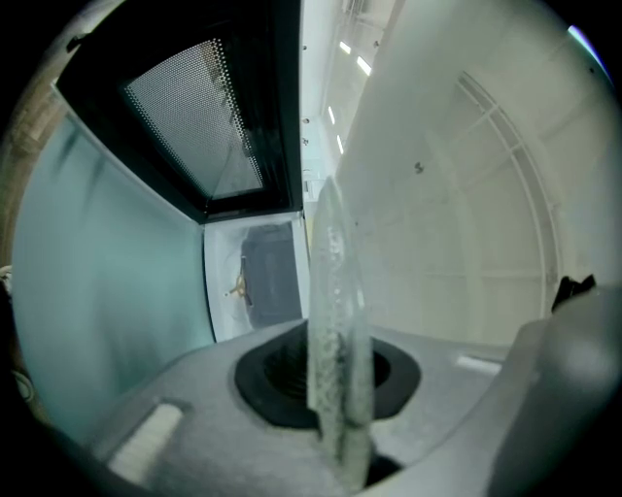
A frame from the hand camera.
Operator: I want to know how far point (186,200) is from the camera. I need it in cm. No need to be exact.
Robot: 25
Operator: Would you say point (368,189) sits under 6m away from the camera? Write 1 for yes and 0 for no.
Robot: 1
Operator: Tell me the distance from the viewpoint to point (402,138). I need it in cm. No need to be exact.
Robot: 224
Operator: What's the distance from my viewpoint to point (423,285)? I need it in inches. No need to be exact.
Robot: 109
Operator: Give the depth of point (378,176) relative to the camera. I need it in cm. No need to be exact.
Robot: 323
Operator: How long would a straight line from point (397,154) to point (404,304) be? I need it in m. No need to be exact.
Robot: 3.57
